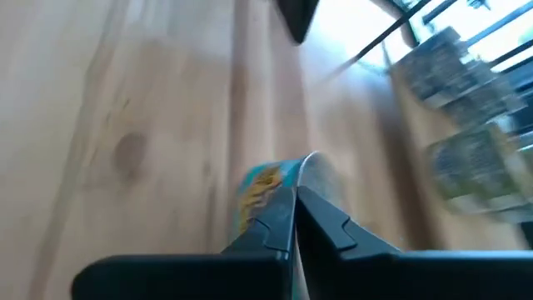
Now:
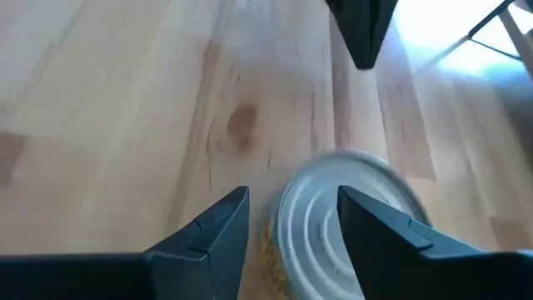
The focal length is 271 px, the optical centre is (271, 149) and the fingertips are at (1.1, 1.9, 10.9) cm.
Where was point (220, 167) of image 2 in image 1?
[100, 210]
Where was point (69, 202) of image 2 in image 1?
out of view
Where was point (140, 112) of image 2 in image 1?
out of view
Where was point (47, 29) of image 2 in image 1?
out of view
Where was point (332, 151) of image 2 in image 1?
[224, 178]
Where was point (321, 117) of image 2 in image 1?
[215, 142]
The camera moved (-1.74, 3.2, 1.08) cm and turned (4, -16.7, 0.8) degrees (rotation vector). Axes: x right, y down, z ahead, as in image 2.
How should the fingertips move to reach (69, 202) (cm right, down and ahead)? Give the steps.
In image 1: out of view, so can't triangulate
Estimated depth ~ 12.0 cm
Right of the camera ~ -9.1 cm
Down from the camera ~ 2.4 cm
From the fingertips = (right, down, depth) - fingertips = (-9.1, 2.4, 12.0) - (1.1, 1.9, 10.9) = (-10.2, 0.5, 1.1) cm
Is that point where the fingertips would close? no
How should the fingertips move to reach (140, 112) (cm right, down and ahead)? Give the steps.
In image 1: out of view, so can't triangulate
Estimated depth ~ 15.0 cm
Right of the camera = (x - centre x) * depth / focal length = (140 - 271) * 15.0 / 271 = -7.3 cm
Down from the camera = (y - centre y) * depth / focal length = (112 - 149) * 15.0 / 271 = -2.0 cm
From the fingertips = (right, down, depth) - fingertips = (-7.3, -2.0, 15.0) - (1.1, 1.9, 10.9) = (-8.4, -3.9, 4.1) cm
Is that point where the fingertips would close? no
